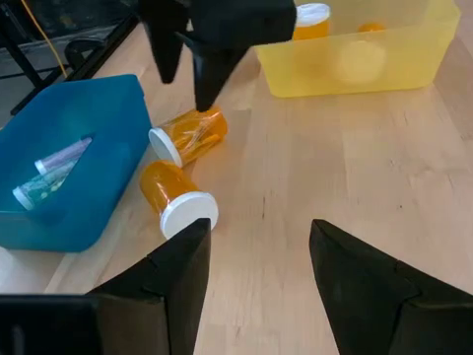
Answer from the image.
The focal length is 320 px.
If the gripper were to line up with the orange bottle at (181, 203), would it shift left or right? Left.
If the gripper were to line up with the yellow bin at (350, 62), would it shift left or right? Right.
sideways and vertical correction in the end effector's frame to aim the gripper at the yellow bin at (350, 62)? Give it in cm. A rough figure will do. Right 11 centimetres, up 6 centimetres.
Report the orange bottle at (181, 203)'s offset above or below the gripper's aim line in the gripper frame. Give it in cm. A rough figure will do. Down 4 centimetres.
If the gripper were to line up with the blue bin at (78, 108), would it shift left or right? Left.
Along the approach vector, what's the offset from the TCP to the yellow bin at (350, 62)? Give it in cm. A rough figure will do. Approx. 24 centimetres.
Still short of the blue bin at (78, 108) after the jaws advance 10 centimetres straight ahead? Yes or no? Yes.
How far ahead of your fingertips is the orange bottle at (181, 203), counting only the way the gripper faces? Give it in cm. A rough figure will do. Approx. 11 centimetres.
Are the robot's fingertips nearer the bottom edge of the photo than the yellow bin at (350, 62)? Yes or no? Yes.
